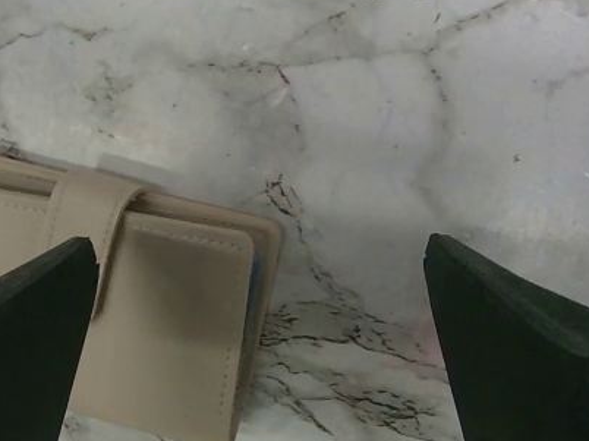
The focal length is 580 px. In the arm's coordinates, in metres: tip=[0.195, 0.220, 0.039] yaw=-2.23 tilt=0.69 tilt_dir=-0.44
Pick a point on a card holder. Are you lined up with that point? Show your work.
Card holder: pixel (185, 265)
Where the gripper would land if lowered vertically: (277, 222)
Gap right in the image ≈ -0.024 m
Gap up in the image ≈ -0.008 m
Image right, in the arm's axes = (cos(yaw), sin(yaw)) = (cos(-2.23), sin(-2.23)) = (-0.612, -0.790)
Image up, in the arm's axes = (-sin(yaw), cos(yaw)) = (0.790, -0.612)
Move = gap right × image right + gap up × image up = -0.024 × (-0.612, -0.790) + (-0.008) × (0.790, -0.612) = (0.008, 0.024) m
Goal = tip + move = (0.195, 0.220) + (0.008, 0.024) = (0.203, 0.244) m
Distance to move = √(0.008² + 0.024²) = 0.025 m
Lined up (within 0.02 m)? 0.025 ≥ 0.02, so no
